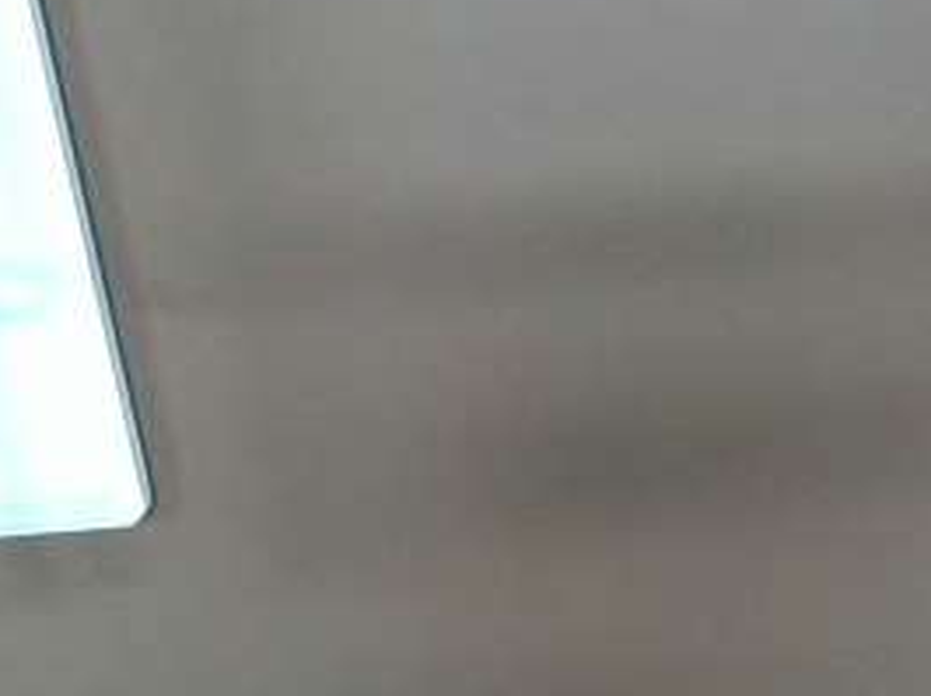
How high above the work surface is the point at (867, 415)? 0.0 centimetres
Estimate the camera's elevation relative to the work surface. 51.1 centimetres
